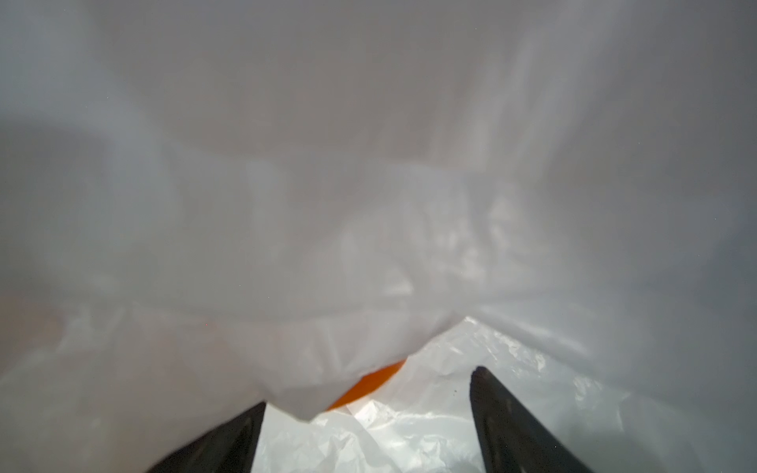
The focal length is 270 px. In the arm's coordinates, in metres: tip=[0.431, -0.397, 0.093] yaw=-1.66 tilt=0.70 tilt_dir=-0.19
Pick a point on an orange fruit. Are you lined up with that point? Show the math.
Orange fruit: at (360, 391)
Going straight down, the gripper lands at: (357, 348)
Gap right in the picture: about 0.002 m
Gap up in the picture: about -0.023 m
Picture right, in the arm's axes = (cos(yaw), sin(yaw)) = (cos(-1.66), sin(-1.66)) = (-0.089, -0.996)
Picture up, in the arm's axes = (-sin(yaw), cos(yaw)) = (0.996, -0.089)
Move = gap right * picture right + gap up * picture up = 0.002 * (-0.089, -0.996) + (-0.023) * (0.996, -0.089) = (-0.023, 0.000) m
Target = tip + move = (0.431, -0.397) + (-0.023, 0.000) = (0.408, -0.397) m
Distance to move = sqrt((-0.023)^2 + 0.000^2) = 0.023 m
Lined up (within 0.02 m)? 0.023 >= 0.02, so no
